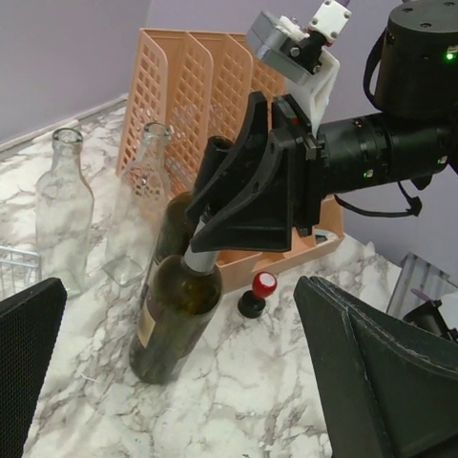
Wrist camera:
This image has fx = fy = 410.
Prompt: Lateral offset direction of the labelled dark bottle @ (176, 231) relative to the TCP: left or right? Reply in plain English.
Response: The side of the gripper that the labelled dark bottle @ (176, 231) is on is the left.

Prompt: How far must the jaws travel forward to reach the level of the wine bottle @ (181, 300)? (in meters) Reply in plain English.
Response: Measured along the approach axis, the fingertips are short of the wine bottle @ (181, 300) by 0.129 m.

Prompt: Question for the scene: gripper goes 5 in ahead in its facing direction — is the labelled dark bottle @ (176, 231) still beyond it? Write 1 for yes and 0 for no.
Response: 1

